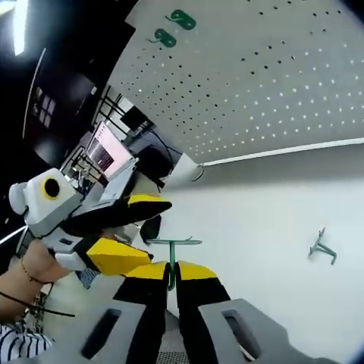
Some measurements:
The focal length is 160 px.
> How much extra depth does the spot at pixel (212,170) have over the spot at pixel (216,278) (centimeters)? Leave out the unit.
36.9
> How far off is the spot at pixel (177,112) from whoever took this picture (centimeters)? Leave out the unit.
35.0
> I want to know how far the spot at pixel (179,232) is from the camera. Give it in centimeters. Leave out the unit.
37.8
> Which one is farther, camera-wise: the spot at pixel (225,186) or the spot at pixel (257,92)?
spot at pixel (225,186)
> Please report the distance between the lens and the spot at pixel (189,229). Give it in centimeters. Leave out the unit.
36.0
